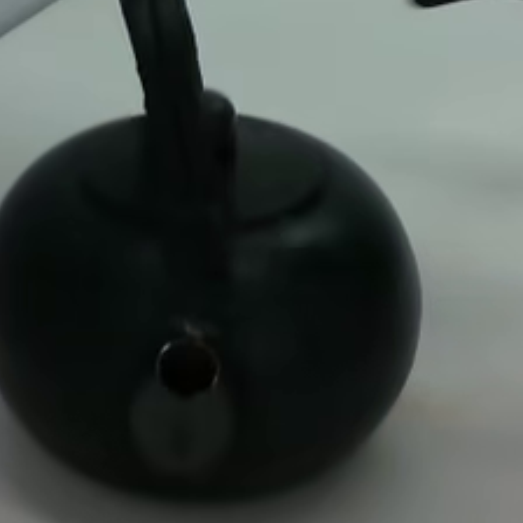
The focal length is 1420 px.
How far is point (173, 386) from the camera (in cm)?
37.1
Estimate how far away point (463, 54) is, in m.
0.727
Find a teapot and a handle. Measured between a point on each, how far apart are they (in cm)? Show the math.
Teapot: at (197, 318), depth ~ 36.8 cm
Handle: at (169, 50), depth ~ 35.4 cm
Difference across the image ~ 7.0 cm
Depth difference = 36.8 - 35.4 = 1.4 cm
Distance = sqrt(difference across the image**2 + depth difference**2) = sqrt(7.0**2 + 1.4**2) = 7.1 cm
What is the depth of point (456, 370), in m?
0.472
